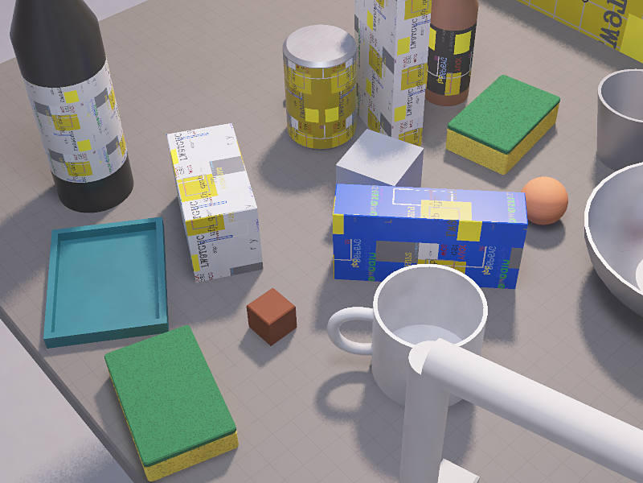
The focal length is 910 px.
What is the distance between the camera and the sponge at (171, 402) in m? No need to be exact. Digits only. 0.71
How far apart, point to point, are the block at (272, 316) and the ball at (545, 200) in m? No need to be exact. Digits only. 0.28
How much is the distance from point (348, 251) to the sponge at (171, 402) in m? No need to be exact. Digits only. 0.21
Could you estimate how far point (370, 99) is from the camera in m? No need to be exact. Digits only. 0.95
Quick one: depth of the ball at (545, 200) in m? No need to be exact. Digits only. 0.84
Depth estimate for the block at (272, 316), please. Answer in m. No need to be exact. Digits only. 0.76
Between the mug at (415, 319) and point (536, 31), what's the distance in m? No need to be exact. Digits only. 0.49
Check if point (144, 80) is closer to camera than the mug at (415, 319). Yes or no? No
